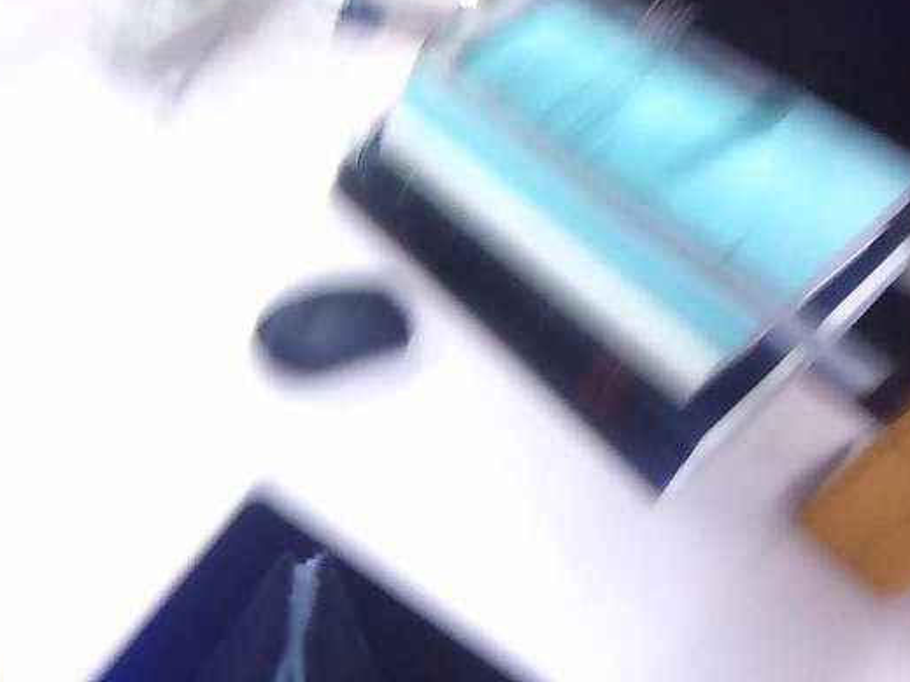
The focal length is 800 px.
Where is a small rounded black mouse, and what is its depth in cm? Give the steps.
Location: (335, 328)
Opposite edges: (262, 344), (400, 310)
Span in pixels = sqrt((400 - 262)**2 + (344 - 310)**2) = 142 px
Physical span ~ 8.5 cm
Distance from the camera = focal length * physical span / span in pixels = 800 * 8.5 / 142 = 47.9 cm
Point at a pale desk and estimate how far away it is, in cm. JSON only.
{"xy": [37, 281], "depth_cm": 53.1}
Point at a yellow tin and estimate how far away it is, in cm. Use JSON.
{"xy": [875, 498], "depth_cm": 36.4}
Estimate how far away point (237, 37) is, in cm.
69.0
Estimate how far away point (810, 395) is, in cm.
47.5
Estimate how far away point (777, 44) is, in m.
0.359
